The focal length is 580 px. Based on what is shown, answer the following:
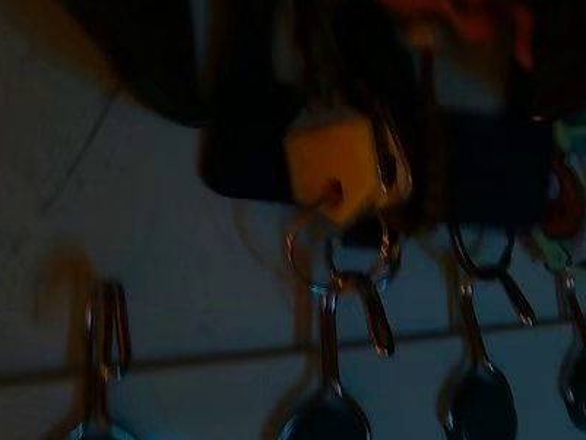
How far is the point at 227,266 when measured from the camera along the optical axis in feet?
0.374

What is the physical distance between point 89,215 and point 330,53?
0.177 ft

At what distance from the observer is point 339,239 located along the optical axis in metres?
0.118

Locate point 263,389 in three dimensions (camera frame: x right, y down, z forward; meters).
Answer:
(-0.006, 0.033, 0.116)

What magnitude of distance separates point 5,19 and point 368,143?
0.215ft

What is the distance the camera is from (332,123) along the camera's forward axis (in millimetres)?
102

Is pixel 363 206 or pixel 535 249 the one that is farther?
pixel 535 249

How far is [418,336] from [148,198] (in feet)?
0.224

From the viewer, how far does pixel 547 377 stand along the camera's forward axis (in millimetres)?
153

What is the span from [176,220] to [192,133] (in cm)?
1.7

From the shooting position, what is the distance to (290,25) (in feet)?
0.376

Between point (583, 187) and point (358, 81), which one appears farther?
point (583, 187)

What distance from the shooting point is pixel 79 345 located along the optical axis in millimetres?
102

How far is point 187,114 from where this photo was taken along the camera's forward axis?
0.319 ft

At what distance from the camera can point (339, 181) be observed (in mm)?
102

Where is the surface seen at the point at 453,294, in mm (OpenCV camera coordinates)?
(39, 18, 140)

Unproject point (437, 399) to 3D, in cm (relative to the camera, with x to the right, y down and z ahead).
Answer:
(3.3, 4.1, 13.4)

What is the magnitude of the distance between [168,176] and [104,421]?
0.044 m

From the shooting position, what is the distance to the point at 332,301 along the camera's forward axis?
12.1cm

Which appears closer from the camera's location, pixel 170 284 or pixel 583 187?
pixel 170 284

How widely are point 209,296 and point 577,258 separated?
108 mm
